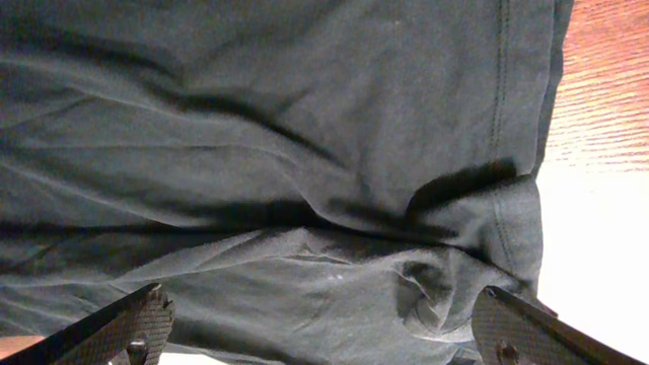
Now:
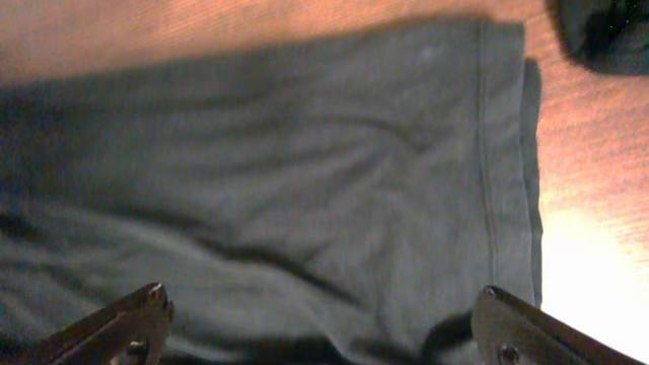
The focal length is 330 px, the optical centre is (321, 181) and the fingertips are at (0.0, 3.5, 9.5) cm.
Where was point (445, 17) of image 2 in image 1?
out of view
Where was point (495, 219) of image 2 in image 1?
[508, 57]
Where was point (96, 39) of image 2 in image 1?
out of view
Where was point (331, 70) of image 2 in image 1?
out of view
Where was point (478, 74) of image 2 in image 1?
out of view
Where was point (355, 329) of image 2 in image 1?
[333, 187]
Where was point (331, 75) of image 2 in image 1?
out of view
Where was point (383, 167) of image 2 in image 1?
out of view
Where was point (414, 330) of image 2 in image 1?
[399, 189]
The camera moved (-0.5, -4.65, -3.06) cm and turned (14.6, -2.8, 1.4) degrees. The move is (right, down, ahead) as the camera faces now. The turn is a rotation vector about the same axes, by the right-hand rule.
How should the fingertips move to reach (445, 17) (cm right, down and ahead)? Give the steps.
In image 1: out of view, so can't triangulate
Depth ≈ 20.6 cm
Right of the camera = (x − centre x) × depth ÷ focal length = (445 − 321) × 20.6 ÷ 330 = 7.7 cm
Down from the camera = (y − centre y) × depth ÷ focal length = (17 − 181) × 20.6 ÷ 330 = -10.2 cm
From the fingertips = (right, down, depth) − fingertips = (7.7, -10.2, 20.6) − (0.0, 3.5, 9.5) = (7.7, -13.7, 11.1) cm
If I closed now, would that point be between the fingertips? no
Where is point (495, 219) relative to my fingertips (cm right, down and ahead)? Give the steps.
In image 1: (508, 57)
Lens distortion: small
Without the rotation = (508, 57) rotated by (-14.6, 2.8, -1.4) degrees = (515, 140)
Shift in y = 140 − 219 = -79 px
Pixels from centre = 140 − 181 = -41 px
Depth = (focal length × move down − pixels from centre × move ahead) ÷ shift = (330 × (-4.65) − (-41) × (-3.06)) ÷ (-79) = (-1534.5 − 125.46) ÷ (-79) = -1659.96 ÷ (-79) = 21.0 cm
Right of the camera = (x − centre x) × depth ÷ focal length = (495 − 321) × 21.0 ÷ 330 = 11.1 cm
Down from the camera = (y − centre y) × depth ÷ focal length = (219 − 181) × 21.0 ÷ 330 = 2.4 cm
From the fingertips = (right, down, depth) − fingertips = (11.1, 2.4, 21.0) − (0.0, 3.5, 9.5) = (11.1, -1.1, 11.5) cm
If I closed now, would that point be between the fingertips? no
